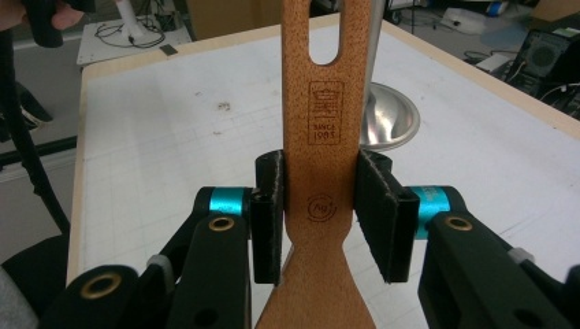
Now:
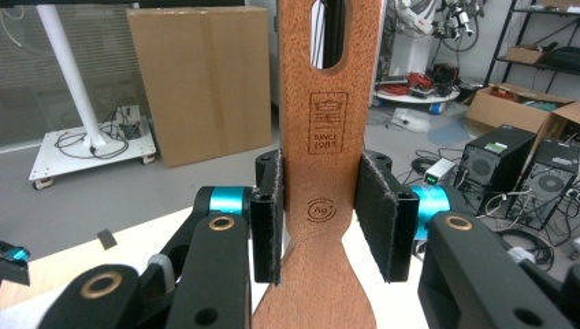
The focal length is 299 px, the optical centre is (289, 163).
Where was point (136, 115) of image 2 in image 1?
[170, 5]
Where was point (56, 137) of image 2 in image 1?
[95, 28]
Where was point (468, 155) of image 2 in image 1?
[530, 44]
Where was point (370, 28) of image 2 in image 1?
moved
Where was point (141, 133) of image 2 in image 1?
[177, 25]
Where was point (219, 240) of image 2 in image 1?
on the gripper
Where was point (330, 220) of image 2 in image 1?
moved
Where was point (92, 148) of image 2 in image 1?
[130, 38]
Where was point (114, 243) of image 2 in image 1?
[175, 51]
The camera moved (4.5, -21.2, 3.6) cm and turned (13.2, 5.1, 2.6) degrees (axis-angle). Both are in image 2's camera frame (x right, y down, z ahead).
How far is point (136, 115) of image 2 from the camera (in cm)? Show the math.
In image 1: (170, 5)
Lens distortion: small
Corrected for the turn = (170, 5) rotated by (-13.2, -5.1, -2.6) degrees = (145, 86)
Parallax in y = 86 − 115 = -29 px
Pixels from centre = 86 − 163 = -77 px
Depth = (focal length × move down − pixels from centre × move ahead) ÷ parallax = (299 × (-21.2) − (-77) × 3.6) ÷ (-29) = (-6338.8 − (-277.2)) ÷ (-29) = -6061.6 ÷ (-29) = 209.0 cm
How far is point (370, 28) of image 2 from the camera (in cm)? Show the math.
In image 1: it moved, so can't triangulate
Depth by eye ≈ 7.9 cm
